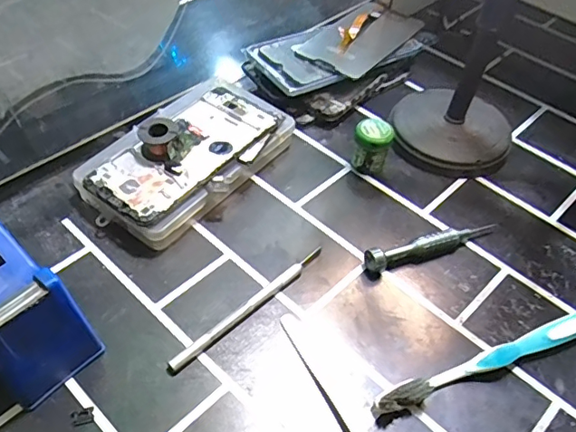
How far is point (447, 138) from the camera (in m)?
0.454
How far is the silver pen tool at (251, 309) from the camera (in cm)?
35.8
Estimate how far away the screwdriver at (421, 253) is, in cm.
39.4
